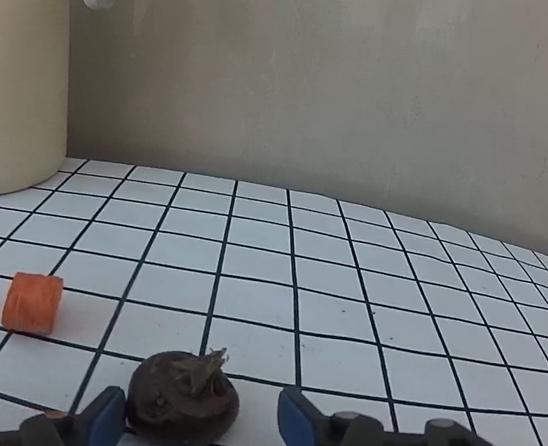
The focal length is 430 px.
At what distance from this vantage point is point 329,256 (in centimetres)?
31.2

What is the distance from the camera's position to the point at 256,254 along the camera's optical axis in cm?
29.4

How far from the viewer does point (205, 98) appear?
1.303ft

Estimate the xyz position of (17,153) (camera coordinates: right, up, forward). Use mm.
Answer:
(-192, 60, 293)

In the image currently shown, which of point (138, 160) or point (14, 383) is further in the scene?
point (138, 160)

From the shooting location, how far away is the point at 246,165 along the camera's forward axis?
42.3 cm

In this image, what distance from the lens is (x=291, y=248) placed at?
31.1 cm

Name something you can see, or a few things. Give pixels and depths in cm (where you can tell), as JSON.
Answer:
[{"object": "dark brown water chestnut", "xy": [182, 400]}, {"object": "grid-patterned tablecloth", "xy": [391, 306], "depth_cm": 27.2}]

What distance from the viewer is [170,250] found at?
0.906 ft

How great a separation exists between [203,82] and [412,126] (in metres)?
0.20

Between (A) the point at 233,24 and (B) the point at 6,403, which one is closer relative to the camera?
(B) the point at 6,403

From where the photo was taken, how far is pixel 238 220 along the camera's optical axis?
33.2cm

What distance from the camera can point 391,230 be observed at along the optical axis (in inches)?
14.97

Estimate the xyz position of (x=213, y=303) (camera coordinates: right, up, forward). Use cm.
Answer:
(-3.3, -4.4, 23.6)

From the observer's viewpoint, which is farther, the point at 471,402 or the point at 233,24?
the point at 233,24

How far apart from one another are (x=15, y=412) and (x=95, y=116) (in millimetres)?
324

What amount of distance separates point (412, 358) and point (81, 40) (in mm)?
386

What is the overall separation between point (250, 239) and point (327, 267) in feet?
0.19
